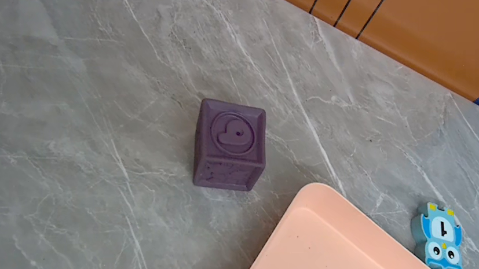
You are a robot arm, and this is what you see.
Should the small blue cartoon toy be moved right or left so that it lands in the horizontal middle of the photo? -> left
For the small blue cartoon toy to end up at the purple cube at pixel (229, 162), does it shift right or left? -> left
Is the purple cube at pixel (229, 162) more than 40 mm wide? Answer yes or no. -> yes
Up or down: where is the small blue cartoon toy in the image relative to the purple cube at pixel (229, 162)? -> down
